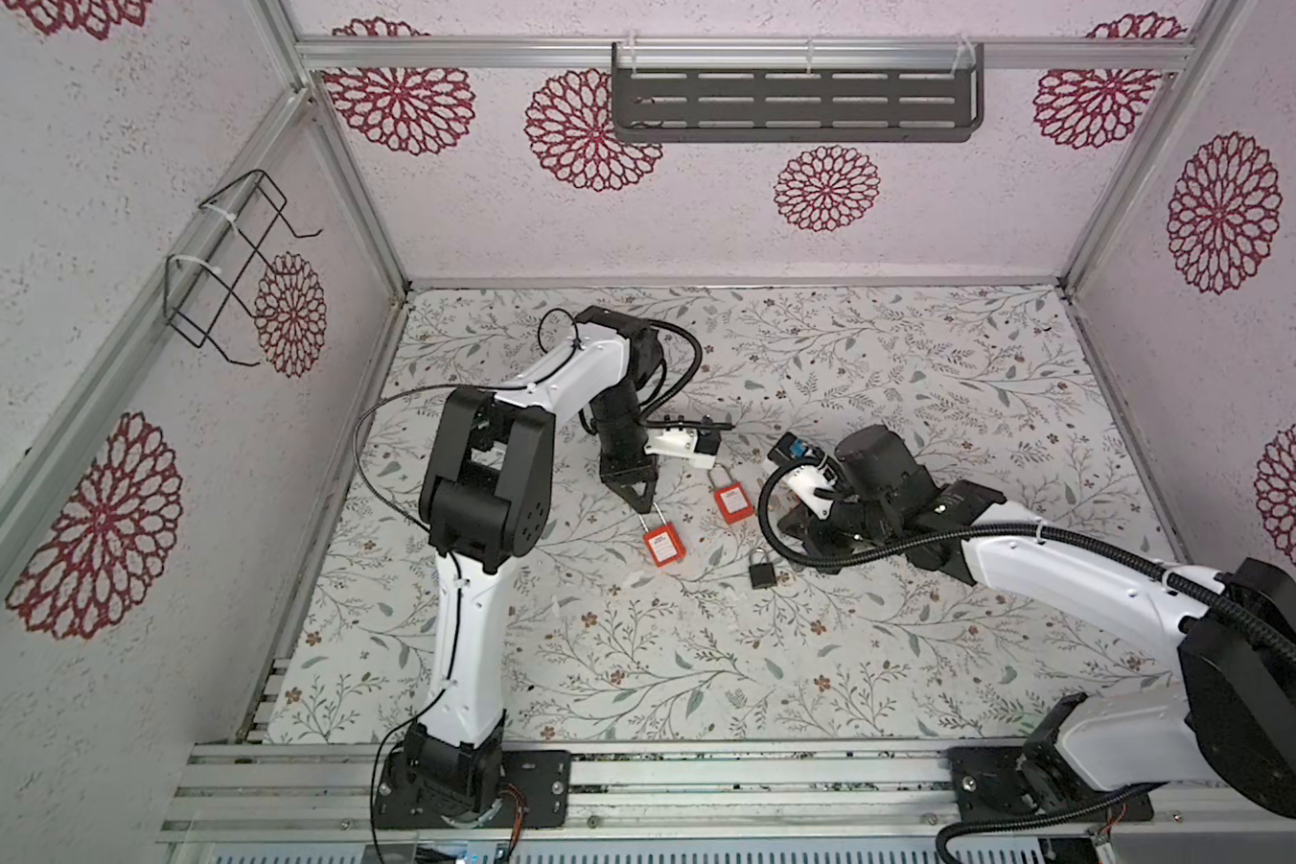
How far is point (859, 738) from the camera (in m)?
0.799
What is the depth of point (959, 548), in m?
0.602
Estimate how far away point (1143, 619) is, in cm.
48.0
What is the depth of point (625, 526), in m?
0.953
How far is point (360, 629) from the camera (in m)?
0.867
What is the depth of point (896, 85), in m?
0.948
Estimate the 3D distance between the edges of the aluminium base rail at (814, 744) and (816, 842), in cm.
8.9
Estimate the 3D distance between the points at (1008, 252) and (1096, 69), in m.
0.344
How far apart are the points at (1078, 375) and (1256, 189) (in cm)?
35.2
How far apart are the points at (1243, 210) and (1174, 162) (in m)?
0.161
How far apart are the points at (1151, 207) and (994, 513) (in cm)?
73.2
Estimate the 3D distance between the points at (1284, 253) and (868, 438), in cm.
58.7
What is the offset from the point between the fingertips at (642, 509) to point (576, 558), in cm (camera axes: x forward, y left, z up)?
0.7, 8.7, -6.5
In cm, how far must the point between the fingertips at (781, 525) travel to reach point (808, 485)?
11.5
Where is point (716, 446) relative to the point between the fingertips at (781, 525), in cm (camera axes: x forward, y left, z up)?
1.5, 7.8, 9.2
